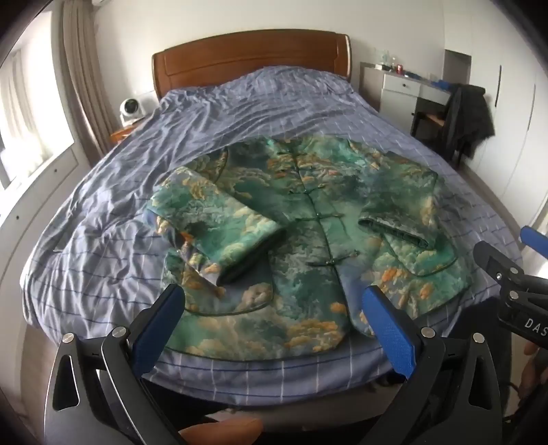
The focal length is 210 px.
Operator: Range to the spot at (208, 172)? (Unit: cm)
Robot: Around 51.4 cm
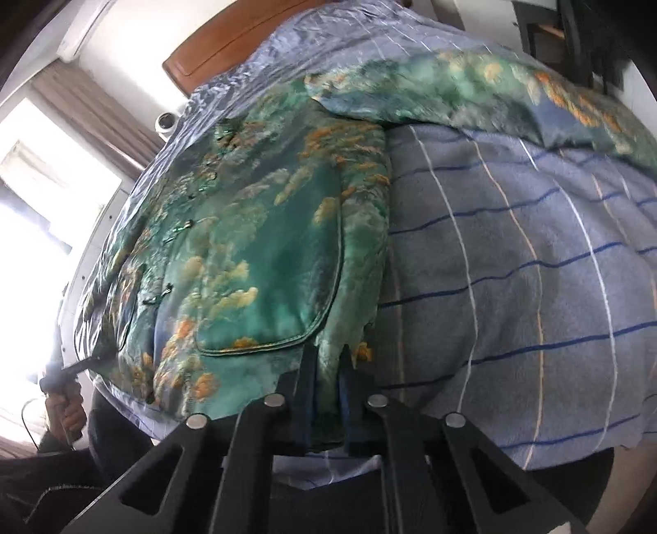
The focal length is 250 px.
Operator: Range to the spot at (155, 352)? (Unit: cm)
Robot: Around 22.7 cm
